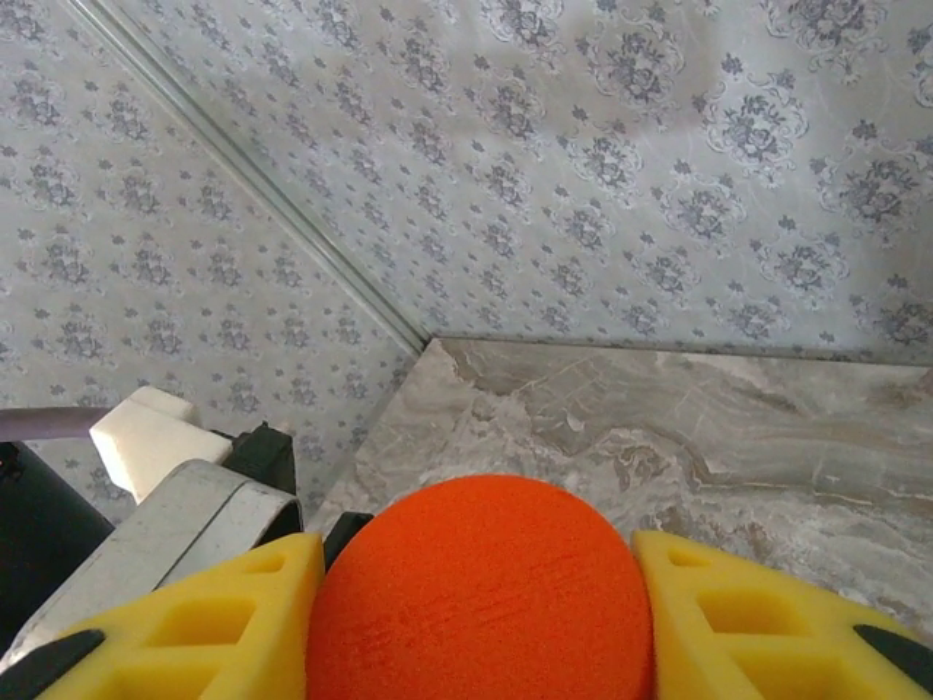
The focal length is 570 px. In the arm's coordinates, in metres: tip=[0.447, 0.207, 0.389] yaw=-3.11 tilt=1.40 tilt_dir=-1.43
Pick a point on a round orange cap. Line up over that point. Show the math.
Round orange cap: at (474, 584)
Where the gripper would land: (474, 566)
Offset right in the image ≈ 0.005 m
Offset up in the image ≈ -0.008 m
Image right, in the arm's axes = (cos(yaw), sin(yaw)) = (cos(-3.11), sin(-3.11)) = (-1.000, -0.032)
Image up, in the arm's axes = (-sin(yaw), cos(yaw)) = (0.032, -1.000)
Move = offset right × image right + offset up × image up = 0.005 × (-1.000, -0.032) + (-0.008) × (0.032, -1.000) = (-0.005, 0.008) m
Target = tip + move = (0.447, 0.207) + (-0.005, 0.008) = (0.442, 0.215) m
Distance to move = √((-0.005)² + 0.008²) = 0.009 m
Already lined up (within 0.02 m)? 0.009 < 0.02, so yes
